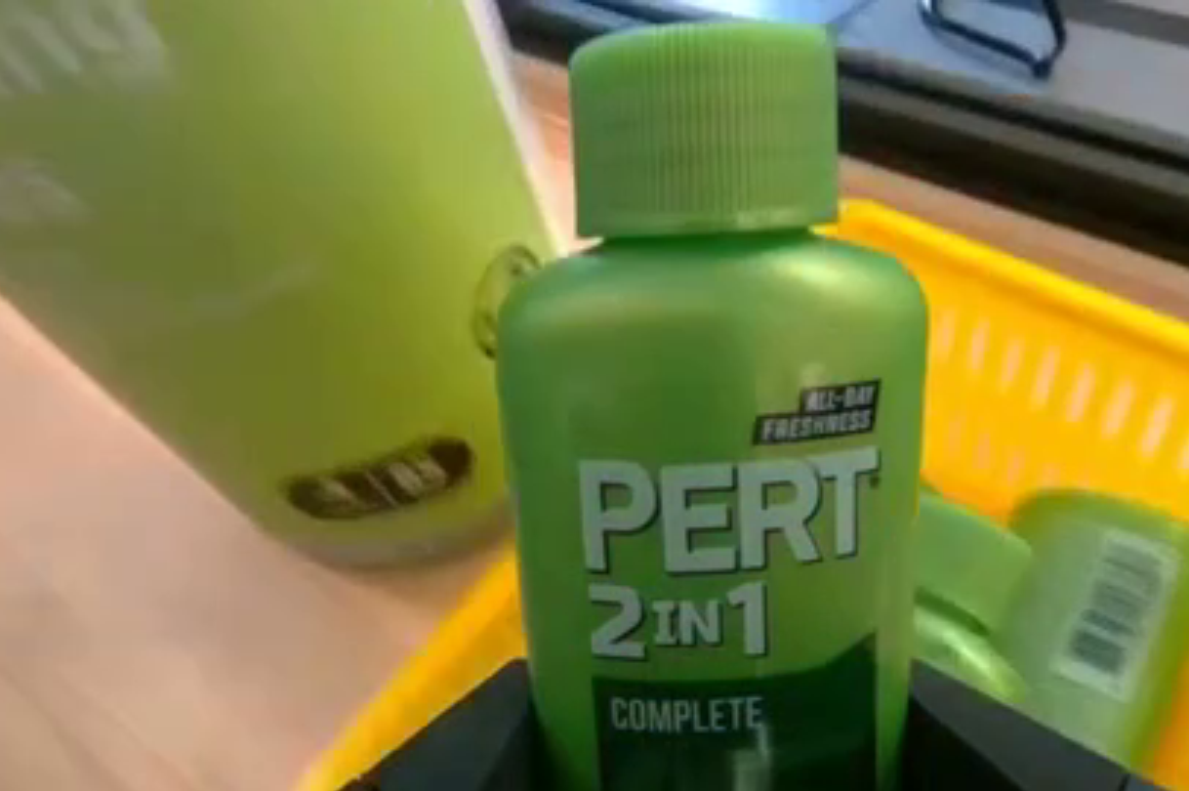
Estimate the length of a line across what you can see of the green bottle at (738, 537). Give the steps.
Real size ≈ 3.5 cm
Edges: (519, 537), (906, 537)
Size in pixels = 906 − 519 = 387 px
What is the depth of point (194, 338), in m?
0.160
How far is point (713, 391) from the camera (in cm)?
7.5
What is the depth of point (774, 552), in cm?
7.9
